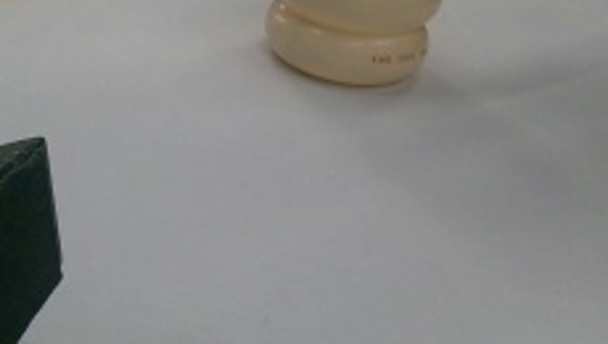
Question: Is point (537, 35) set back farther from the camera than point (43, 104)?
Answer: Yes.

Question: Need depth of point (189, 194) from the camera. Reply in plain English.
Answer: Point (189, 194) sits about 23.8 cm away.

Question: In this photo, does point (70, 210) lie less than 40 cm from the point the shot was taken from?
Answer: Yes.

Question: What depth would a depth sensor at the camera report for point (220, 268)? Reply in plain English.
Answer: That's 20.6 cm.

Question: Tell me the distance between the camera and point (506, 30). Reply in plain English.
Answer: About 47.7 cm.

Question: Range to point (212, 197)? Reply in plain English.
Answer: 24.0 cm from the camera.

